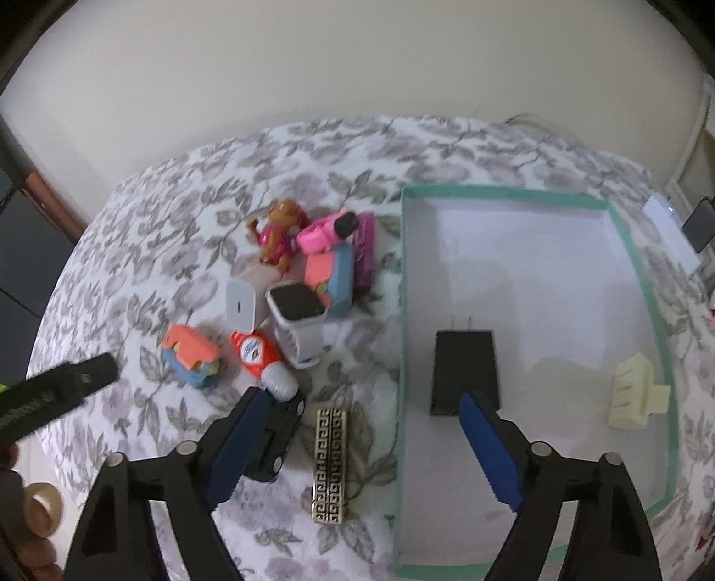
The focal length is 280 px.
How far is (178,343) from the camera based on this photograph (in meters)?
0.215

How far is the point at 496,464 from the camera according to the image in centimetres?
6.9

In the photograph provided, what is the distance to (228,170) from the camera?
38.4cm

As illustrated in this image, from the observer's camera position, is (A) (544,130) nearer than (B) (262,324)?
No

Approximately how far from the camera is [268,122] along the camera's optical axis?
44.6 cm

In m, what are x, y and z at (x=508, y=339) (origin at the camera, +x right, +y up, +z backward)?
(0.110, -0.034, -0.183)

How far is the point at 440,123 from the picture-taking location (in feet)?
1.126

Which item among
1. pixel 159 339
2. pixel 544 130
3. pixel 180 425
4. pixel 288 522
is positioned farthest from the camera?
pixel 544 130

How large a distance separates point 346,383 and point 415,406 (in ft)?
0.167

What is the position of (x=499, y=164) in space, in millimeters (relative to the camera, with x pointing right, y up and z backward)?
(166, 153, -281)

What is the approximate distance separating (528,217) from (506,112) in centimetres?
24.9

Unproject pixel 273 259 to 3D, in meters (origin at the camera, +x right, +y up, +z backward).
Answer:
(-0.072, 0.028, -0.235)

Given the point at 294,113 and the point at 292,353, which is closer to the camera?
the point at 292,353

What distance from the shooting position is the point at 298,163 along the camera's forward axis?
0.345m

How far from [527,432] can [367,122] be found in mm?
424

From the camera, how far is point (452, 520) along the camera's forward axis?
12.8 centimetres

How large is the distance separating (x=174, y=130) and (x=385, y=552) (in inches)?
30.58

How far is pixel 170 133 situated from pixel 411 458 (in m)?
0.740

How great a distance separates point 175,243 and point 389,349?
313 millimetres

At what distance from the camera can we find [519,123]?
34.4cm

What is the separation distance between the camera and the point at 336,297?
0.658ft

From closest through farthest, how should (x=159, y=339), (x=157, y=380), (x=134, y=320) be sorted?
1. (x=157, y=380)
2. (x=159, y=339)
3. (x=134, y=320)

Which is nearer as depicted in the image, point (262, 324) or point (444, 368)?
point (444, 368)
